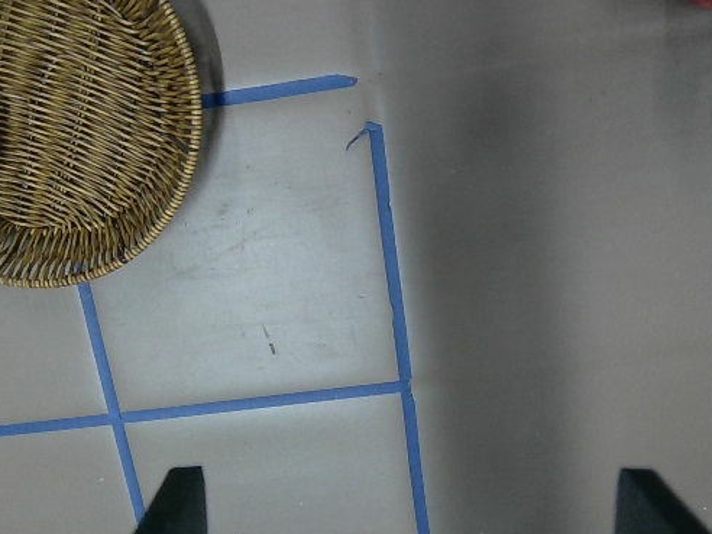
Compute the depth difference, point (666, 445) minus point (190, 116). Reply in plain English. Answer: Subtracting the depth of point (190, 116) from that of point (666, 445) gives 9.2 cm.
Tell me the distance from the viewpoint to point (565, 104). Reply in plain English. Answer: In camera coordinates, point (565, 104) has a depth of 47.0 cm.
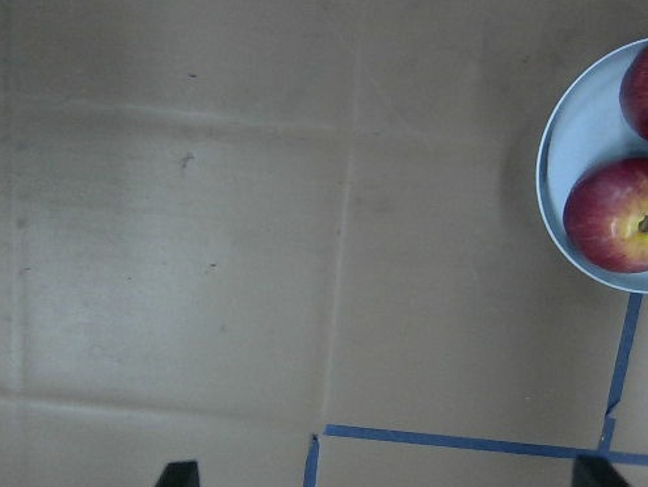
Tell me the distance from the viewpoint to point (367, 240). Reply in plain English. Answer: In camera coordinates, point (367, 240) has a depth of 46.4 cm.
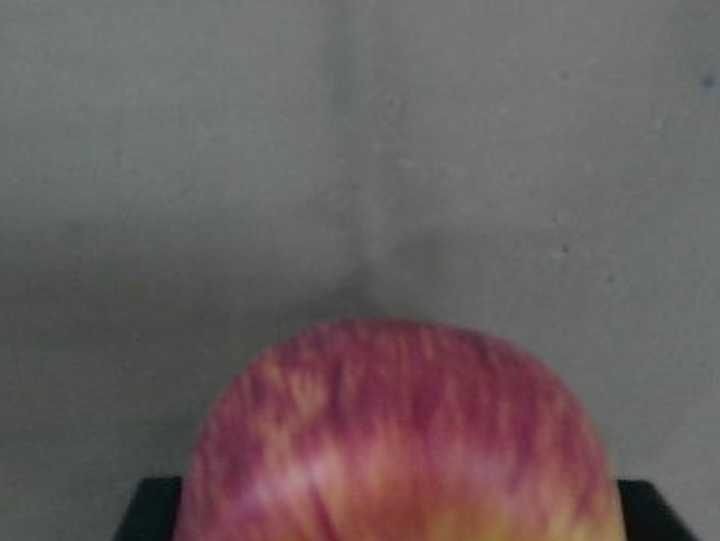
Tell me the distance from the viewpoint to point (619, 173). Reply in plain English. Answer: In camera coordinates, point (619, 173) has a depth of 15.0 cm.
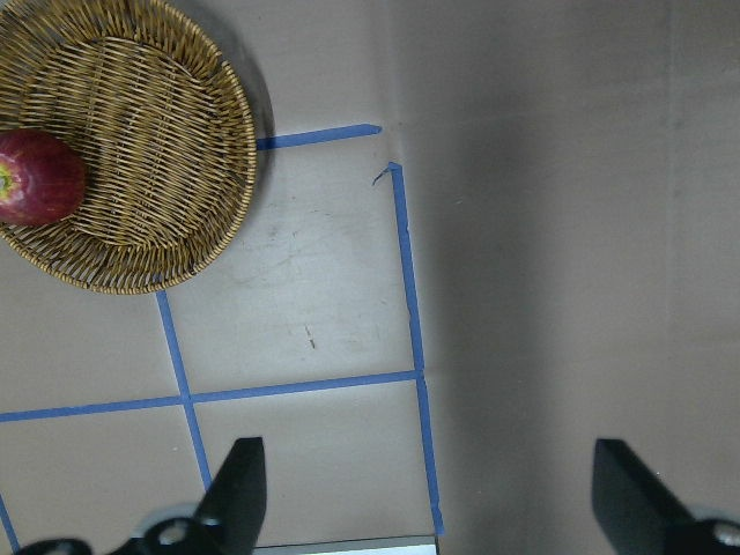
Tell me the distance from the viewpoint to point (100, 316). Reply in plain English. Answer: In camera coordinates, point (100, 316) has a depth of 51.5 cm.
